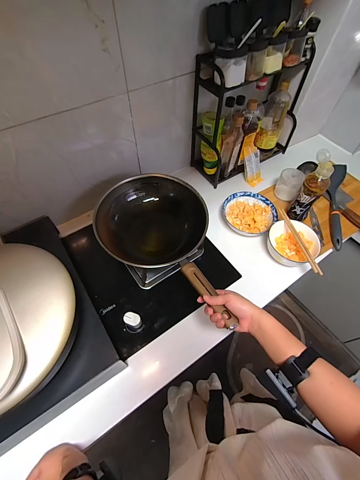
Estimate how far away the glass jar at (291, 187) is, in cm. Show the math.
Endpoints: (295, 168), (281, 200)
Physical size ≈ 12.6 cm
Apparent size = √((295 − 281)² + (200 − 168)²) = 35 px
Focal length ≈ 240 px
Distance from the camera = focal length × physical size ÷ apparent size = 240 × 12.6 ÷ 35 = 86.4 cm
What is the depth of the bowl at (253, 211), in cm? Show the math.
Endpoints: (222, 214), (277, 214)
Physical size ≈ 19.0 cm
Apparent size = 277 − 222 = 55 px
Distance from the camera = focal length × physical size ÷ apparent size = 240 × 19.0 ÷ 55 = 82.9 cm
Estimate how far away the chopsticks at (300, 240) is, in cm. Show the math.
Endpoints: (279, 208), (320, 275)
Physical size ≈ 23.3 cm
Apparent size = √((320 − 279)² + (275 − 208)²) = 79 px
Distance from the camera = focal length × physical size ÷ apparent size = 240 × 23.3 ÷ 79 = 70.8 cm
